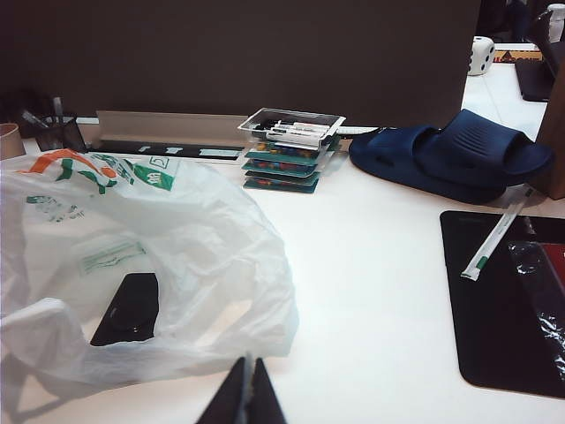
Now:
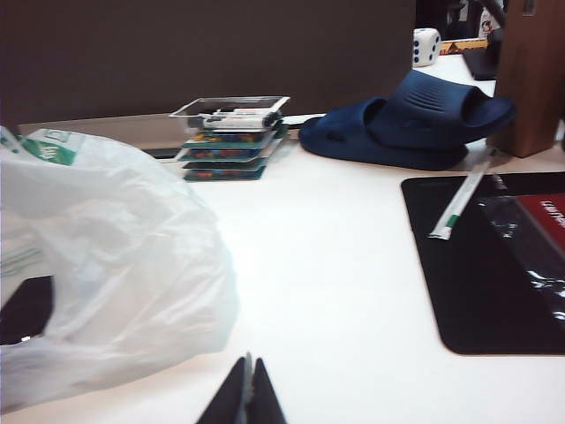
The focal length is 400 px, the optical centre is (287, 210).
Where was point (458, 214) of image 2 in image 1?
[488, 255]
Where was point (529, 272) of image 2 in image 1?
[541, 320]
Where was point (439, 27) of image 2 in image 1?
[496, 10]
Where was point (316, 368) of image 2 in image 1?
[359, 381]
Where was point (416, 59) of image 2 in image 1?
[468, 68]
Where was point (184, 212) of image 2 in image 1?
[261, 241]
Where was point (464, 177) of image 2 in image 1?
[499, 217]
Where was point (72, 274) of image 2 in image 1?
[176, 284]
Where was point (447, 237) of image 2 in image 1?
[475, 278]
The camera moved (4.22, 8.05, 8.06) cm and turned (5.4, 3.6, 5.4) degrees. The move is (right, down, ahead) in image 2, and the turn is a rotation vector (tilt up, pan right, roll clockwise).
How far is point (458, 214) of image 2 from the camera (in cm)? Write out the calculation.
Match in image 1: (488, 255)
Lens distortion: small
With the camera's turn undone = (488, 255) rotated by (-5.4, -3.6, -5.4) degrees = (465, 274)
Shift in y = 274 - 214 = 60 px
Pixels from centre = 274 - 210 = 64 px
Depth = (focal length * move down - pixels from centre * move ahead) / shift = (400 * 8.05 - 64 * 8.06) / 60 = (3220 - 515.84) / 60 = 2704.16 / 60 = 45.1 cm
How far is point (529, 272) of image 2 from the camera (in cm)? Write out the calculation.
Match in image 1: (541, 320)
Lens distortion: small
With the camera's turn undone = (541, 320) rotated by (-5.4, -3.6, -5.4) degrees = (524, 333)
Shift in y = 333 - 272 = 61 px
Pixels from centre = 333 - 210 = 123 px
Depth = (focal length * move down - pixels from centre * move ahead) / shift = (400 * 8.05 - 123 * 8.06) / 61 = (3220 - 991.38) / 61 = 2228.62 / 61 = 36.5 cm
